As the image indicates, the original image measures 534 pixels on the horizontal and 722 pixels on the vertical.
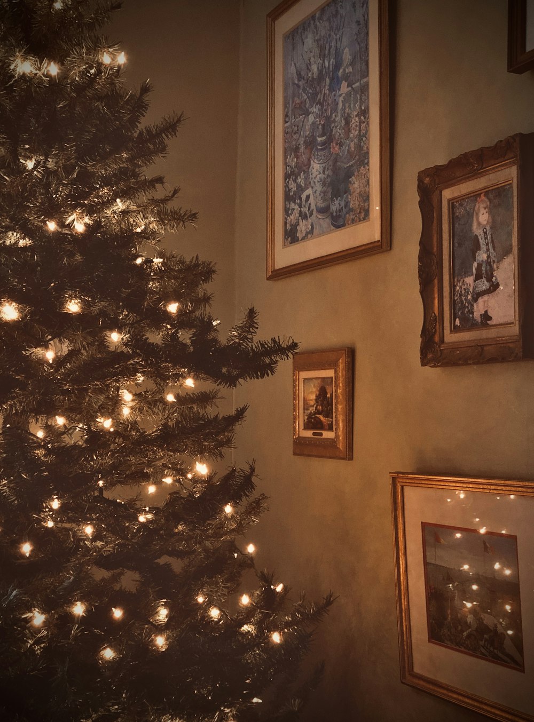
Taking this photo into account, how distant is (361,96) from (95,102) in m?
1.28

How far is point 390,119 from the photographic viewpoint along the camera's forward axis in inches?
94.7

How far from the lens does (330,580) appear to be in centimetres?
255

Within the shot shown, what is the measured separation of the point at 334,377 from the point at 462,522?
2.77ft

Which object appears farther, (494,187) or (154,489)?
(154,489)

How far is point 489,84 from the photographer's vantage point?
202cm

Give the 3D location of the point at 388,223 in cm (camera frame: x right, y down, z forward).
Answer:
(49, -55, 238)

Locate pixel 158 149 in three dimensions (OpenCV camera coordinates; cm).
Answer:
(-33, -65, 182)

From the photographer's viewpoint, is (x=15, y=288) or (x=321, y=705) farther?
(x=321, y=705)

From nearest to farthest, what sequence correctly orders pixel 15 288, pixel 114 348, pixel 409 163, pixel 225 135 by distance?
1. pixel 15 288
2. pixel 114 348
3. pixel 409 163
4. pixel 225 135

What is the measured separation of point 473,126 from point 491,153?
0.20 metres

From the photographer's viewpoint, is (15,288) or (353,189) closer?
(15,288)

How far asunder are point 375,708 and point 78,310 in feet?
6.07

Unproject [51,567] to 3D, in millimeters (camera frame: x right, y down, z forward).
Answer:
(-563, 540, 1551)

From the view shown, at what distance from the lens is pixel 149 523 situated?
1.68 m

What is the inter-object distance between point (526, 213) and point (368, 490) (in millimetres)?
1208

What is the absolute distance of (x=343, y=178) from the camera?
8.57 ft

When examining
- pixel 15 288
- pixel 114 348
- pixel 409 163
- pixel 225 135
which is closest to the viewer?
pixel 15 288

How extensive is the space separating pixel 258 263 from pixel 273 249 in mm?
196

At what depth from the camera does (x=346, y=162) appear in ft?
8.51

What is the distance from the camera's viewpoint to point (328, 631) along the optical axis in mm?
2531

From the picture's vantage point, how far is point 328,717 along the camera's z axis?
97.9 inches

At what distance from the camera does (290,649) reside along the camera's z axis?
1.74 meters
